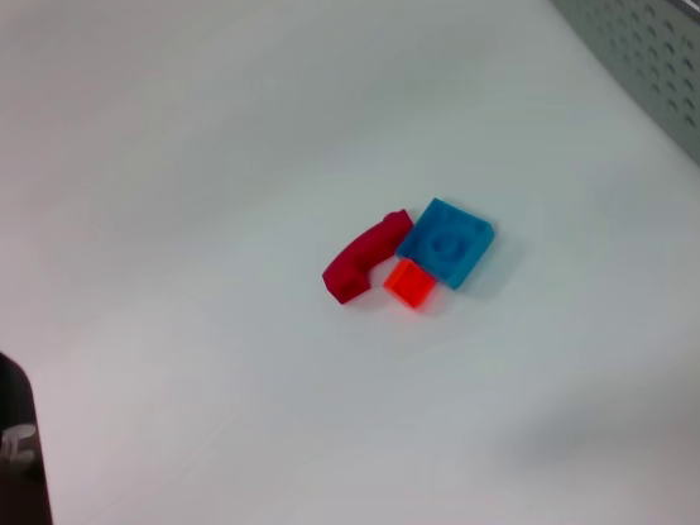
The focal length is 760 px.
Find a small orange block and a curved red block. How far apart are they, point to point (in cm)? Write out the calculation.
Small orange block: at (411, 282), depth ≈ 33.0 cm
Curved red block: at (364, 257), depth ≈ 34.5 cm
Gap across the image ≈ 2.4 cm
Depth gap = 34.5 − 33.0 = 1.5 cm
Distance = √(gap across the image² + depth gap²) = √(2.4² + 1.5²) = 2.8 cm
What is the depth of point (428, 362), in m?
0.32
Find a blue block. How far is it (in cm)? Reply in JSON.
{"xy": [445, 242], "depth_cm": 33.6}
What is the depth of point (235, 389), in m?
0.35
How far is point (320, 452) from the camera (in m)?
0.32
